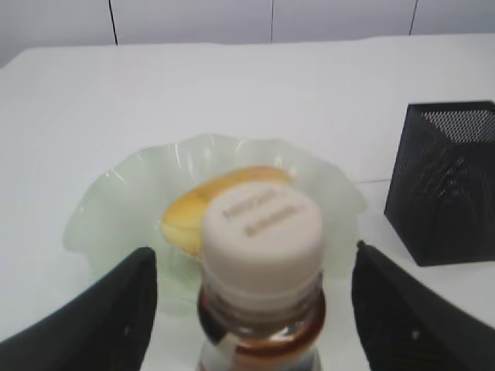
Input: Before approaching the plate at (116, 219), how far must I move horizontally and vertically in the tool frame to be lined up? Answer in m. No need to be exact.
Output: left 0.11 meters; down 0.07 meters
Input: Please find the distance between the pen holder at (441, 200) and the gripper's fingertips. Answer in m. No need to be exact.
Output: 0.21 meters
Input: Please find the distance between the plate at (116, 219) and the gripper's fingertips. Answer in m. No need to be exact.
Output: 0.21 meters
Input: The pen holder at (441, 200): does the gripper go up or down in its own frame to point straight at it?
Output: down
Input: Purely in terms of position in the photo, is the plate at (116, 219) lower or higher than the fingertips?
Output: higher
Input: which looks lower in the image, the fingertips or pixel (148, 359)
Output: pixel (148, 359)
